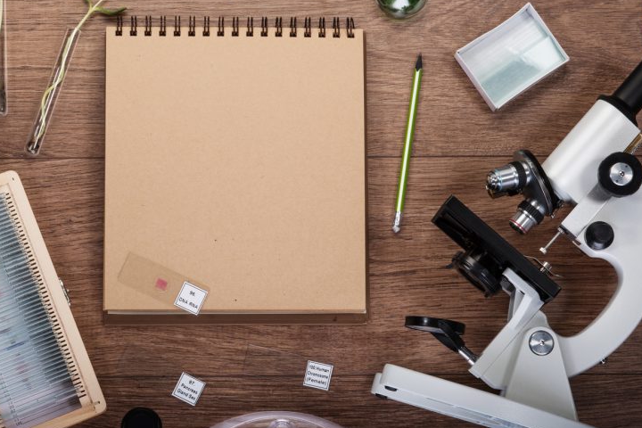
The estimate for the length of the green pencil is 6.0 inches.
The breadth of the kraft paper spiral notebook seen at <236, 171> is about 8.6 inches.
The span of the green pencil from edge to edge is 0.2 inches.
